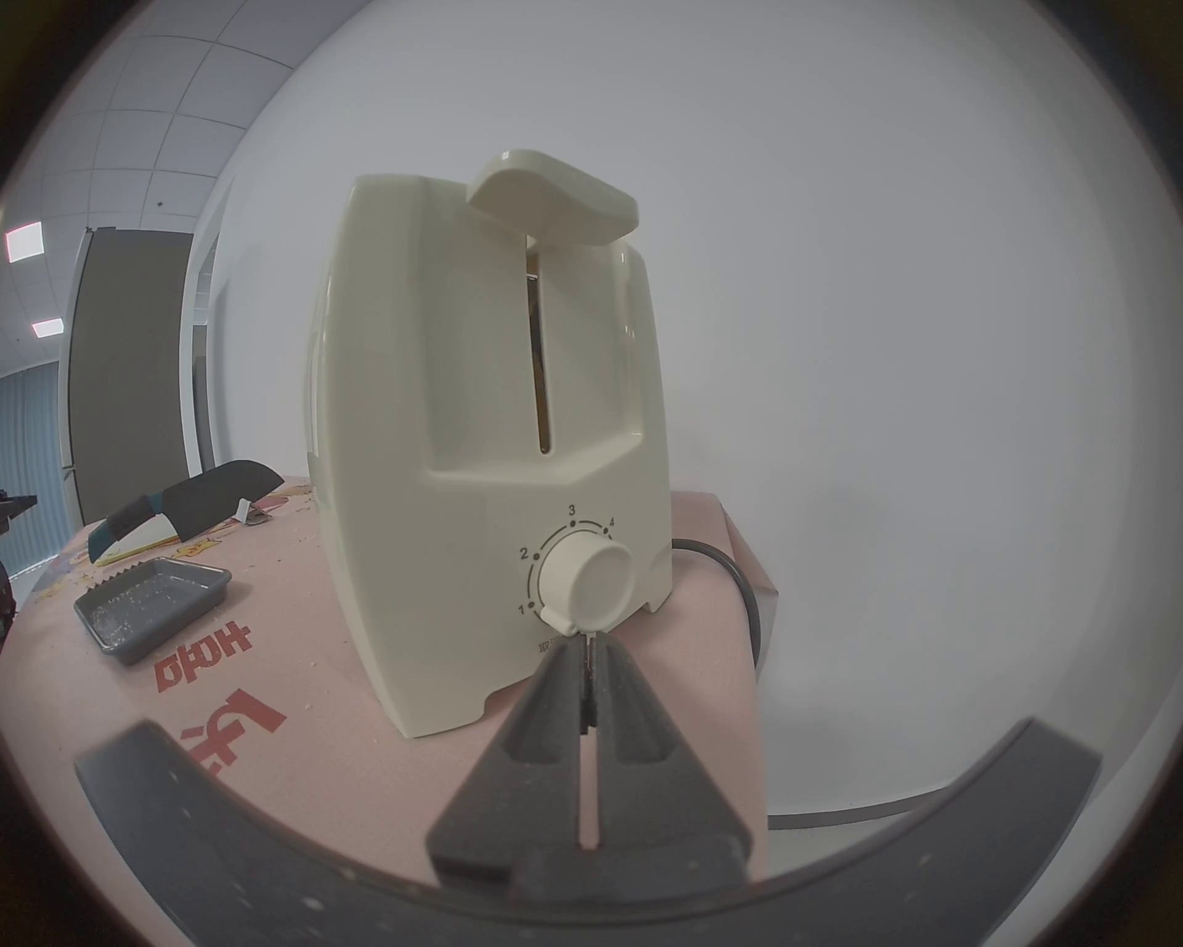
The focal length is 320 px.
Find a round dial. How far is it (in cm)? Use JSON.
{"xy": [585, 580], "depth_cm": 8.6}
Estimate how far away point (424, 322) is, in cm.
6.8
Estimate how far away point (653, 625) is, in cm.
12.7
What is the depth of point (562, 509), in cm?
9.4
